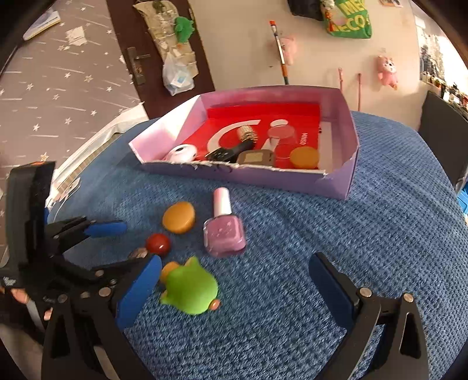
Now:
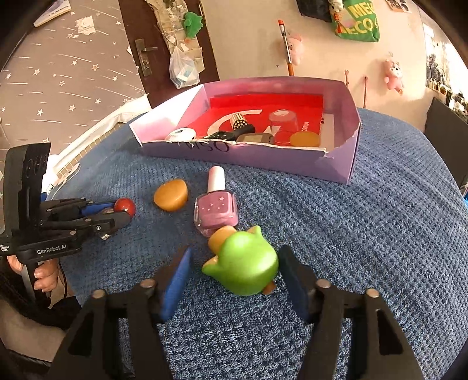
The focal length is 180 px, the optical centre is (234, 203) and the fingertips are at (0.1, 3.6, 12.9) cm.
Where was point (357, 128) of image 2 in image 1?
[355, 150]
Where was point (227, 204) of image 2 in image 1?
[234, 229]
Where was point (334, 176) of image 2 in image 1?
[333, 194]
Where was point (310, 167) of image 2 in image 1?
[311, 186]
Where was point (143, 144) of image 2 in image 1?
[145, 164]
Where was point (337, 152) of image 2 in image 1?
[336, 173]
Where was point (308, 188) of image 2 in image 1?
[309, 207]
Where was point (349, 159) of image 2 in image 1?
[347, 178]
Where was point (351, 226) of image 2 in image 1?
[349, 243]
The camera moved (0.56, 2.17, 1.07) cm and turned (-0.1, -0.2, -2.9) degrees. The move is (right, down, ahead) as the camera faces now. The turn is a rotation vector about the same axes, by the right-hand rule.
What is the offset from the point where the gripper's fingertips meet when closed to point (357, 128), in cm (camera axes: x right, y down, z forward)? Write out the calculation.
Match in image 1: (355, 150)
Lens distortion: too large to triangulate
Estimated depth ≈ 11.2 cm
Right of the camera ≈ 10.0 cm
Down from the camera ≈ -6.1 cm
Offset = (right, down, depth) - fingertips = (10.0, -6.1, 11.2) - (0.1, 3.6, 12.9) = (9.9, -9.7, -1.7) cm
Between the fingers? no
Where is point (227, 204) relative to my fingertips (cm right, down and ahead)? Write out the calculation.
Match in image 1: (234, 229)
Lens distortion: small
Without the rotation = (234, 229) rotated by (0.1, 0.2, 2.9) degrees = (233, 229)
Disparity in y = 229 - 204 = 25 px
Pixels from centre = 229 - 203 = 26 px
Depth = (focal length × move down - pixels from centre × move ahead) / disparity = (180 × 2.17 - 26 × 1.07) / 25 = (390.6 - 27.82) / 25 = 362.78 / 25 = 14.5 cm
Right of the camera = (x - centre x) × depth / focal length = (227 - 234) × 14.5 / 180 = -0.6 cm
Down from the camera = (y - centre y) × depth / focal length = (204 - 203) × 14.5 / 180 = 0.1 cm
Offset = (right, down, depth) - fingertips = (-0.6, 0.1, 14.5) - (0.1, 3.6, 12.9) = (-0.7, -3.5, 1.6) cm
Between the fingers? no
